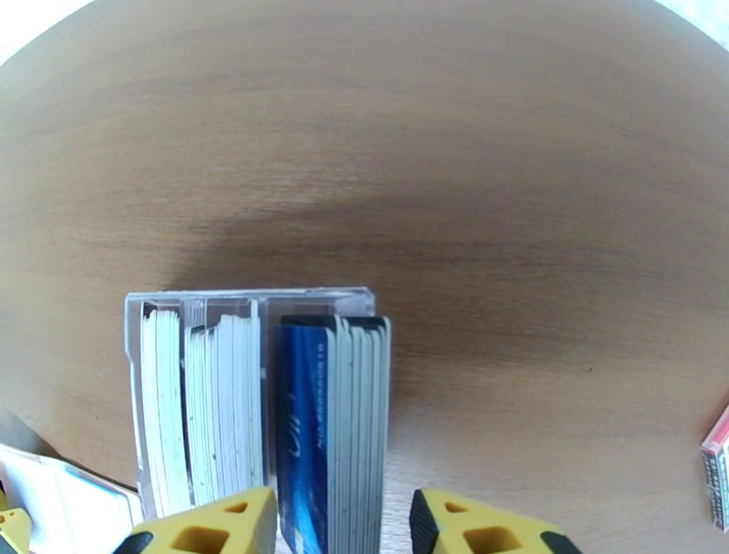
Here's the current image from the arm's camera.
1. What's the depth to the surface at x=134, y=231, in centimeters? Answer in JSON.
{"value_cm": 18}
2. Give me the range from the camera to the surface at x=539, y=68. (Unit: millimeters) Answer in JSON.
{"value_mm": 161}
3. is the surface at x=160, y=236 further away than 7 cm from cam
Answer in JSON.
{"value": true}
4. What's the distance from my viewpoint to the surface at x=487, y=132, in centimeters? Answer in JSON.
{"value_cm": 16}
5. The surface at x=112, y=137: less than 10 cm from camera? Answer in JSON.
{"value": false}
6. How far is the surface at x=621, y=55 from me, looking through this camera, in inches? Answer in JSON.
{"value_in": 6}
